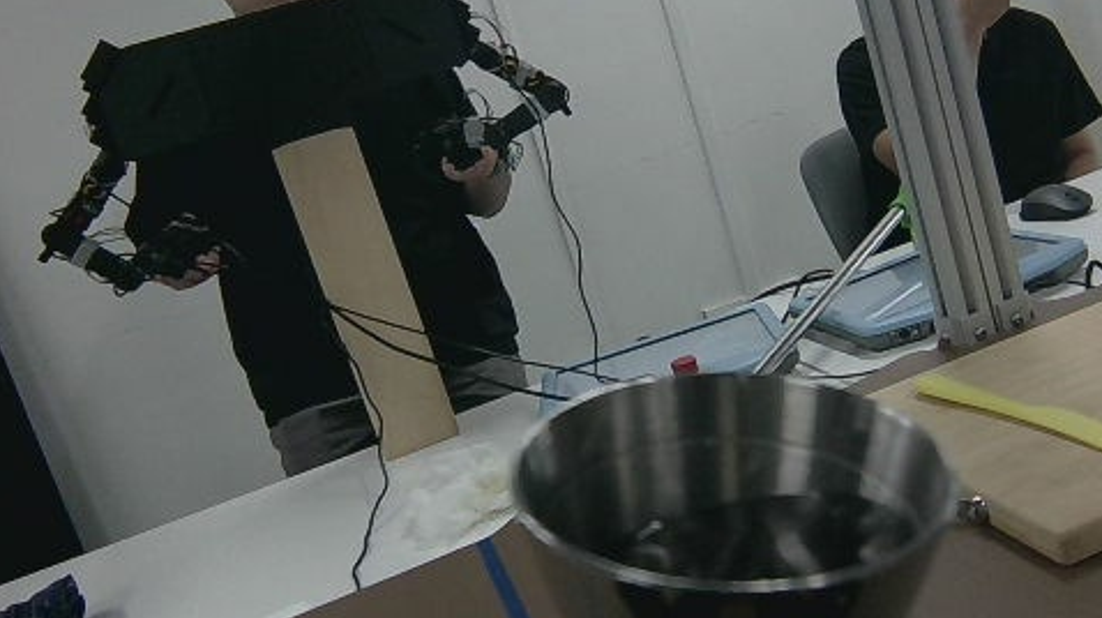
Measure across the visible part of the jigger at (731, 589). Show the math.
Real size ≈ 6.7 cm
Edges: (549, 589), (916, 589)
Apparent size = 916 - 549 = 367 px
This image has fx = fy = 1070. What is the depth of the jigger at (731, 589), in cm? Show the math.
Depth = focal length × real size / apparent size = 1070 × 6.7 / 367 = 19.5 cm
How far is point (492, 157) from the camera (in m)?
1.593
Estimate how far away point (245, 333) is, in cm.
160.4
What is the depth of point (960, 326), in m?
0.773
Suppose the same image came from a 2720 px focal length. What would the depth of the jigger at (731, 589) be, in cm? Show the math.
Depth = focal length × real size / apparent size = 2720 × 6.7 / 367 = 49.7 cm
